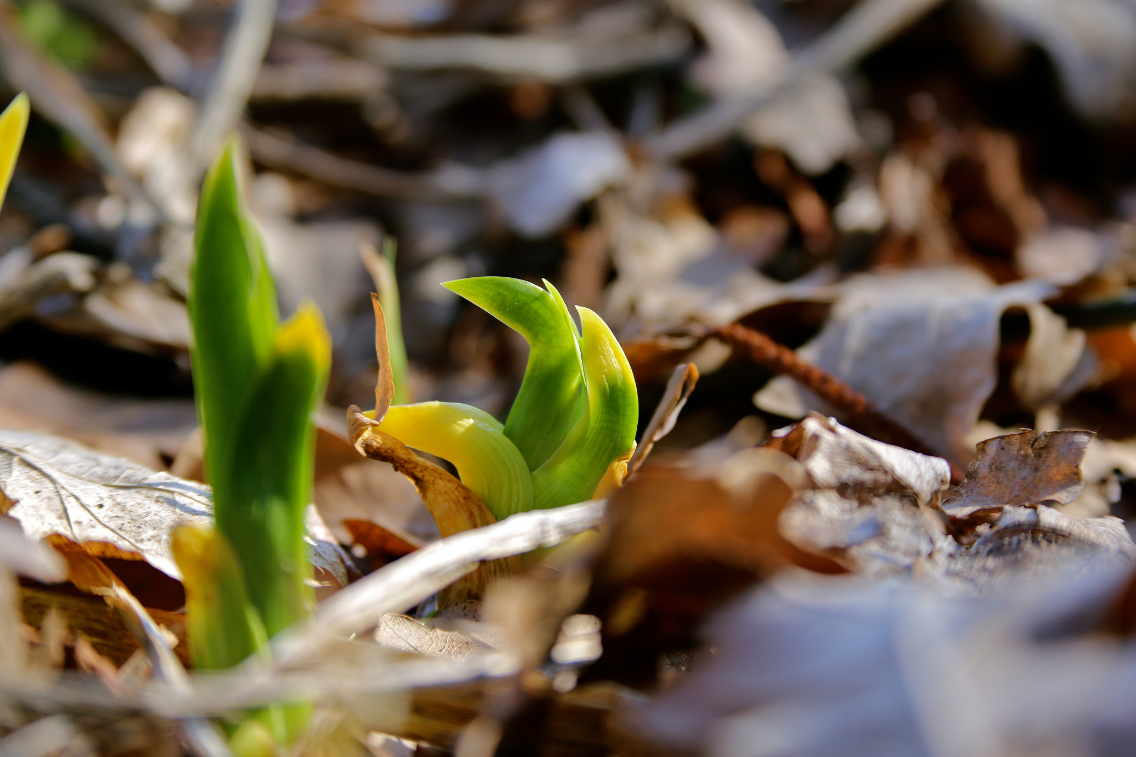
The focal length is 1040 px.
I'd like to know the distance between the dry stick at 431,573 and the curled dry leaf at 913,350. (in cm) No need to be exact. 14
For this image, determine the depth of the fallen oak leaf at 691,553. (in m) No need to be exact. 0.14
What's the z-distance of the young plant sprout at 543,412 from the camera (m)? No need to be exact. 0.17
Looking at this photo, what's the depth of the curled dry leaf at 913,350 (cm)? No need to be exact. 23
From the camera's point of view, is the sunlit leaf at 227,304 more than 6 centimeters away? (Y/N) Y
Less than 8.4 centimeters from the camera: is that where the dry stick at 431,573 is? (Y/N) N
